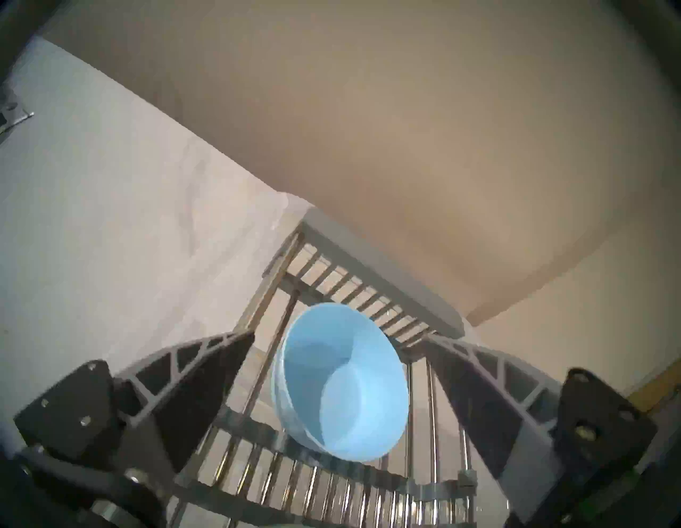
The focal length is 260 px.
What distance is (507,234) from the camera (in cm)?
90.0

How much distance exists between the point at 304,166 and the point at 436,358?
0.83 metres

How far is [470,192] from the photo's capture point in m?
0.82

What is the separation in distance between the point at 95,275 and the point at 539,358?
1.32 metres

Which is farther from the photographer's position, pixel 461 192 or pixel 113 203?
pixel 461 192

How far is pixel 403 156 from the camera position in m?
0.78

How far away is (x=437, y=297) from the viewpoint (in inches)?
11.87

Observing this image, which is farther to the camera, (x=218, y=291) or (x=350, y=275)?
(x=218, y=291)

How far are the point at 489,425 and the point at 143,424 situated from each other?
92 millimetres

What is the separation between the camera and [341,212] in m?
0.93

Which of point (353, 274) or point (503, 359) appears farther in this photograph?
point (353, 274)

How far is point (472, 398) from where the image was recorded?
7.7 cm

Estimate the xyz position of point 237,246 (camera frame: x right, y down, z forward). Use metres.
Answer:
(-0.188, -0.030, 0.475)

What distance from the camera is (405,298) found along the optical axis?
0.27 metres

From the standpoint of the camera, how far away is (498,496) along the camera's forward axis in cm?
46.2

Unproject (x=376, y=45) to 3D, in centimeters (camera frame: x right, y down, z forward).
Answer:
(9.7, -56.2, 59.9)

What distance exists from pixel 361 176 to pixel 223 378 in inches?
32.54

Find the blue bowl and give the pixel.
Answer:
(342, 383)
